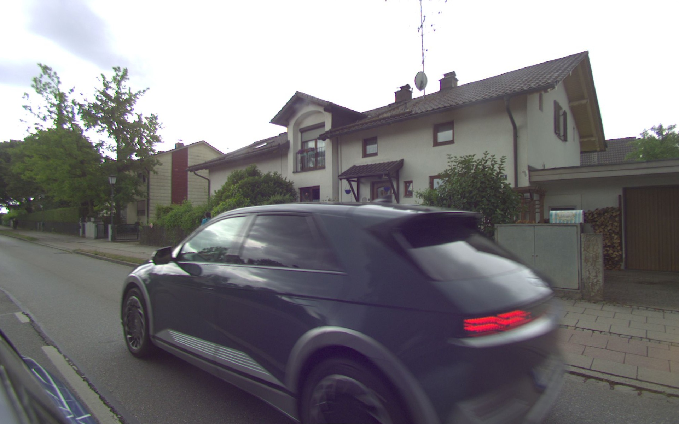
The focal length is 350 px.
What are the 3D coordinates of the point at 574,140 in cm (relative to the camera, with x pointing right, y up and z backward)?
(1095, 314, -1610)

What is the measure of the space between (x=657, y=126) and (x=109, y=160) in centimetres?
4087

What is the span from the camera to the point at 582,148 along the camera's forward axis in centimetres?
1761

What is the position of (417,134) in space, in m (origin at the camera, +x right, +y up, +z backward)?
(3.04, 2.71, -12.84)

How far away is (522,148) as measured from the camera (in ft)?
34.4

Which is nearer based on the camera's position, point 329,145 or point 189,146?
point 329,145

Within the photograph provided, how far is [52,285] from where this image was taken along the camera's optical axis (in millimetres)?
8101

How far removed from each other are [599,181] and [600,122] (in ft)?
24.9

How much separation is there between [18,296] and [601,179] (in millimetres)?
14297

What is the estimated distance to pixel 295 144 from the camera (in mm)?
17237

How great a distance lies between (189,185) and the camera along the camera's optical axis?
109 ft

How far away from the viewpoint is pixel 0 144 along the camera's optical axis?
52.8 metres

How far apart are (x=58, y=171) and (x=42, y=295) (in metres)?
21.7

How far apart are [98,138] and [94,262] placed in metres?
19.0

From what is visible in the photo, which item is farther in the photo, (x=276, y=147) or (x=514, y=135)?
(x=276, y=147)

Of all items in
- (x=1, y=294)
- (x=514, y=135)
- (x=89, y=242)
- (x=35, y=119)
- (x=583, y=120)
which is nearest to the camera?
(x=1, y=294)

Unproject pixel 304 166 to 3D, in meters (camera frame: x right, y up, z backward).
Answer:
(-1.45, 2.10, -17.32)

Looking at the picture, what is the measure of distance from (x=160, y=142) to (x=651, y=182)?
31389 millimetres

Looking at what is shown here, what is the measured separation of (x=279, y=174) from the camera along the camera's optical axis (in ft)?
59.9

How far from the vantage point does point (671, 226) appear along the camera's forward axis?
9311mm

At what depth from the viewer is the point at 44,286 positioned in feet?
25.7

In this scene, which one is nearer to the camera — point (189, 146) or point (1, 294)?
point (1, 294)

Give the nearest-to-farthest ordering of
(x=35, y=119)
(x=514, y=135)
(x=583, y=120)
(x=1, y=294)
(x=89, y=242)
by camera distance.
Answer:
(x=1, y=294) → (x=514, y=135) → (x=583, y=120) → (x=89, y=242) → (x=35, y=119)
